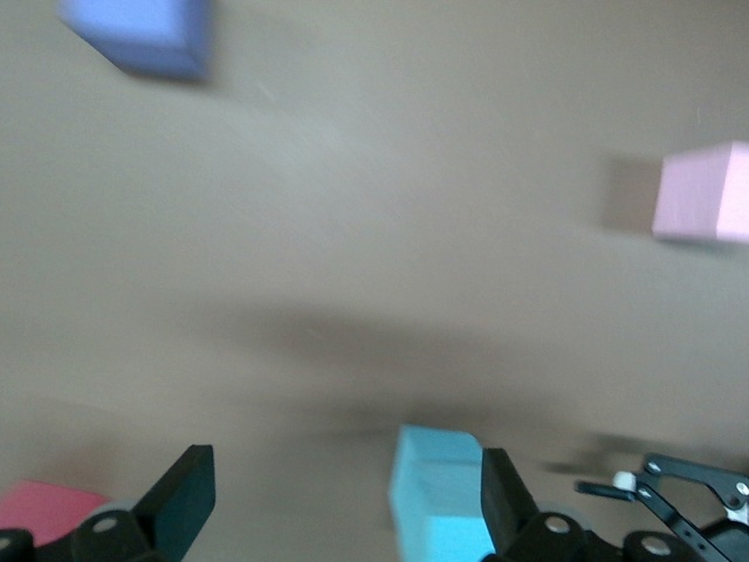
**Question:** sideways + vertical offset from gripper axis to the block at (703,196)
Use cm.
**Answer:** right: 23.9, up: 11.2

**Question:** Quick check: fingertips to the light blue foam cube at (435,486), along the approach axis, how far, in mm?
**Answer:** 114

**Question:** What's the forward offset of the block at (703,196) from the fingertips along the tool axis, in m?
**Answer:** 0.163

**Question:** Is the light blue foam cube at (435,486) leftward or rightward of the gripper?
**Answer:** right

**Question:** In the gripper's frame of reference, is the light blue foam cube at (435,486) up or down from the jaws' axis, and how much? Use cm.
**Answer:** down: 7.4

